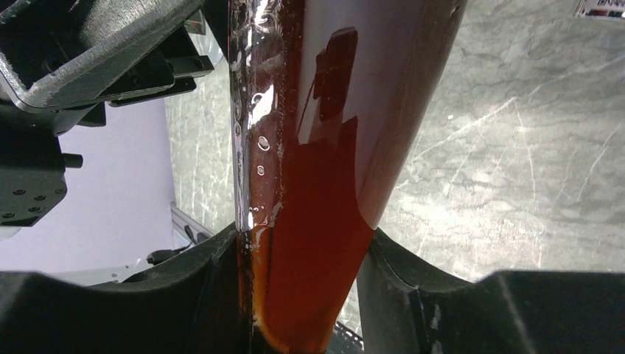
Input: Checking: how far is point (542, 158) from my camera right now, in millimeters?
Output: 206 millimeters
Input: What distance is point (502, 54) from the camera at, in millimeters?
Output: 215 millimeters
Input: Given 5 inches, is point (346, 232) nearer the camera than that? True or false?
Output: true
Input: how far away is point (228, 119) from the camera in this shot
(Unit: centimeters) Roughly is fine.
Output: 53 centimeters
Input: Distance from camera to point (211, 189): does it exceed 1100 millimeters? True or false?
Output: false
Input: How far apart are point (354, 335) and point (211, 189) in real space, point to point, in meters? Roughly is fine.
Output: 0.40 meters
